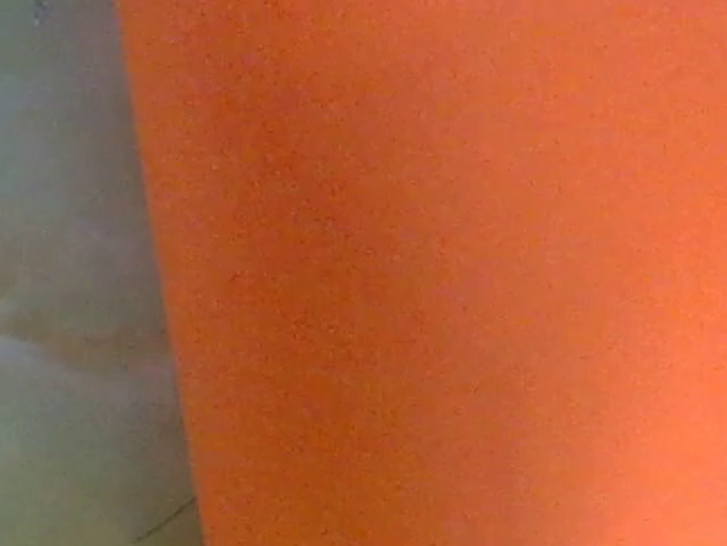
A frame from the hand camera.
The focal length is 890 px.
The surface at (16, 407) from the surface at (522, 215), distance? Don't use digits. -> Five centimetres
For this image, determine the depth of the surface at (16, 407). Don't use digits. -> Seven centimetres
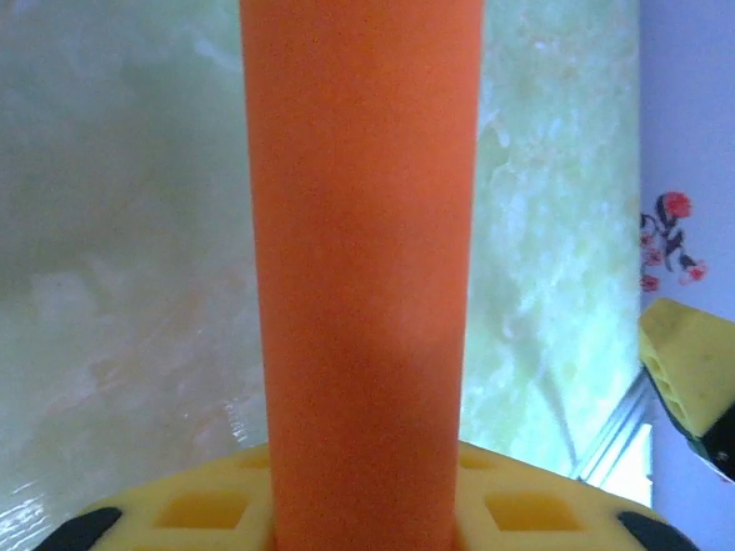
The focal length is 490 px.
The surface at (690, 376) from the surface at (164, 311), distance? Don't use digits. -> Twenty-two centimetres
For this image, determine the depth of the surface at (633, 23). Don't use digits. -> Forty-four centimetres
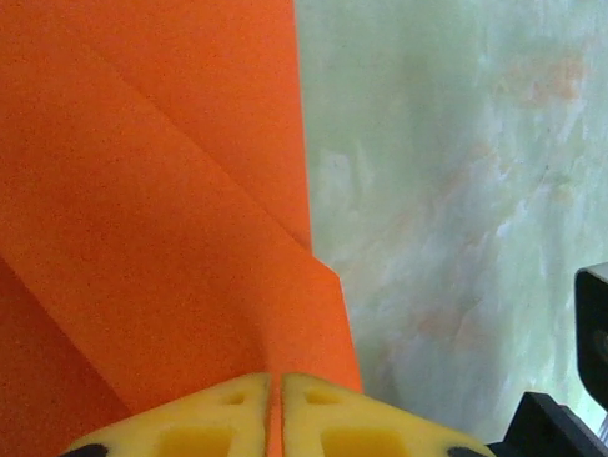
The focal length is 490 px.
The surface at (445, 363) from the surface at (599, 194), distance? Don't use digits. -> Twenty-four centimetres
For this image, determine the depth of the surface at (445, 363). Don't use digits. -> Nineteen centimetres
